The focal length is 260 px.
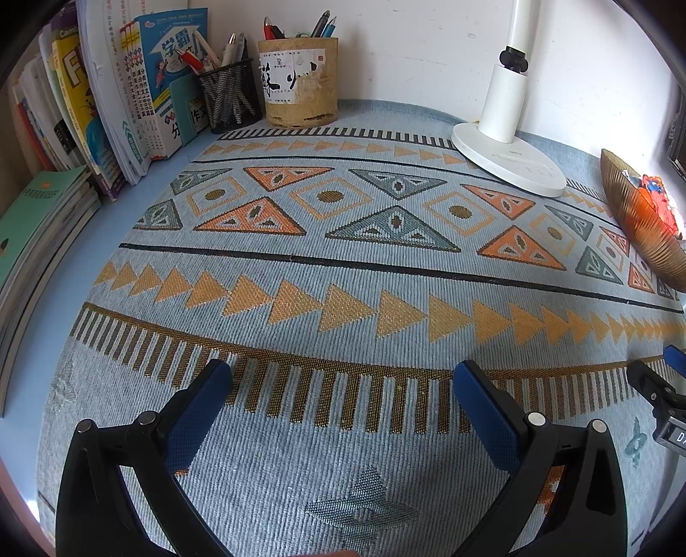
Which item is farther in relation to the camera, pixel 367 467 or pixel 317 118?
pixel 317 118

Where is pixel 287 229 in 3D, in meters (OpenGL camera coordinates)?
(-0.034, 0.036, -0.163)

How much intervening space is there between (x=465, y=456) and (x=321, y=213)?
0.164 metres

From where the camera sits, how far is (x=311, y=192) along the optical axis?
188mm

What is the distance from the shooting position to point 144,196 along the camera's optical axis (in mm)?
203

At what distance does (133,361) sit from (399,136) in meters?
0.313

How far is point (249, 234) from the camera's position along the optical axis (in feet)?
0.529

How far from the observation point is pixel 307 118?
0.851 feet

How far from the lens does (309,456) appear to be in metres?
0.088

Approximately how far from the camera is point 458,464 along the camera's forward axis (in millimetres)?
83

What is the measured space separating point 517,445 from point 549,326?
10.4 centimetres

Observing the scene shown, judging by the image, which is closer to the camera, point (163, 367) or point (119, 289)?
point (163, 367)

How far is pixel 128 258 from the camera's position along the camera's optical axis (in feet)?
0.500

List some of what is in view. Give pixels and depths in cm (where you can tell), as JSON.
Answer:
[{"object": "tan pen pot", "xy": [300, 82], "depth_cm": 22.1}, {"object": "blue patterned mat", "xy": [344, 257], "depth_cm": 14.9}, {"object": "white desk lamp", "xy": [506, 154], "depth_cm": 22.2}, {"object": "black mesh pen cup", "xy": [230, 101]}]

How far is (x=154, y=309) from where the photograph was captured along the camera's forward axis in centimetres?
12.7

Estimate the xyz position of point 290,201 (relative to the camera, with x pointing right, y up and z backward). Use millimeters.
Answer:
(-36, 61, -181)

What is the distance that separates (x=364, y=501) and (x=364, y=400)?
0.044 meters

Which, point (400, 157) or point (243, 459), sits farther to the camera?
point (400, 157)
